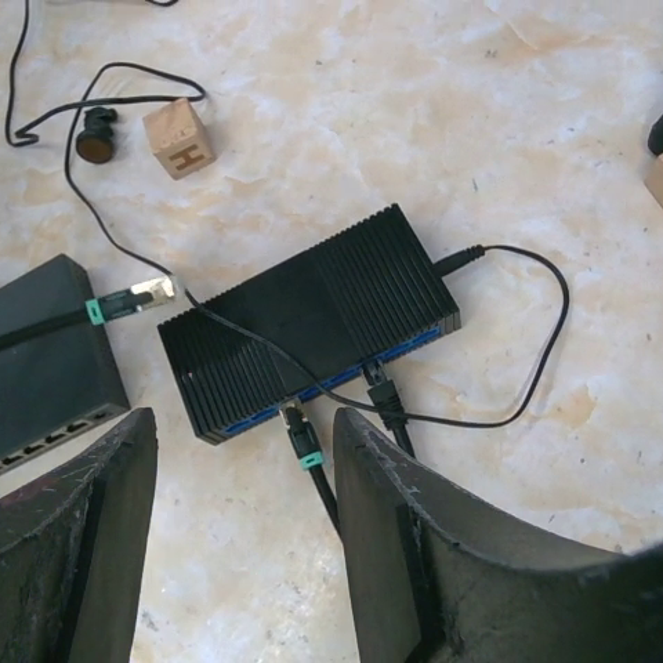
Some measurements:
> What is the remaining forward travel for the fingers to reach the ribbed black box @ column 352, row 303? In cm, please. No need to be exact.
12 cm
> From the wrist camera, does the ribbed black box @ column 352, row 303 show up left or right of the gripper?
right
